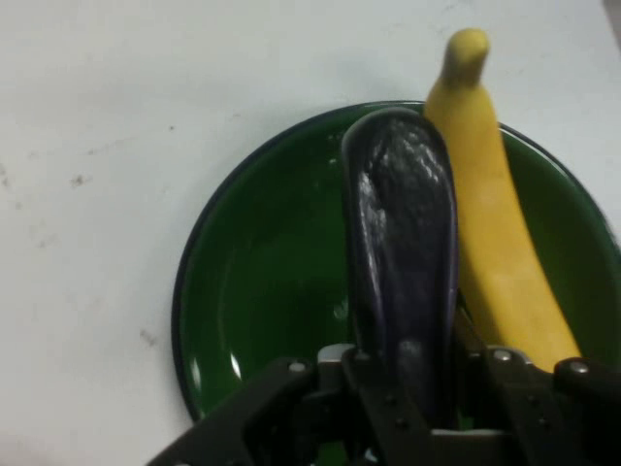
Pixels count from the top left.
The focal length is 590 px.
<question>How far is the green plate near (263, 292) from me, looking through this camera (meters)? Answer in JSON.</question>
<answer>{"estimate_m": 0.320}</answer>
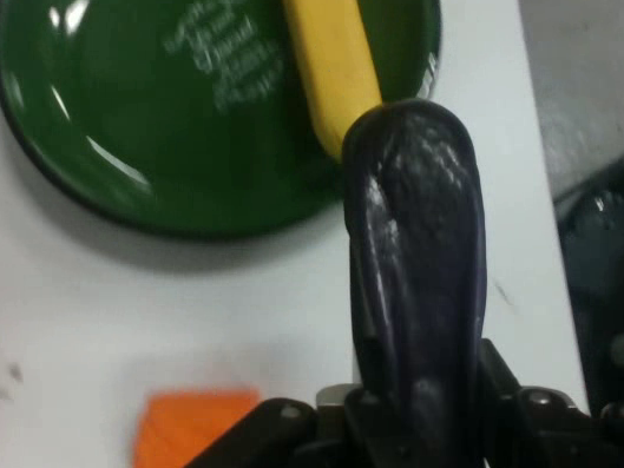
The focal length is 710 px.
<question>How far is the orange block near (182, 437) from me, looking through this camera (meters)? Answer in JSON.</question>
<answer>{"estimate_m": 0.286}</answer>
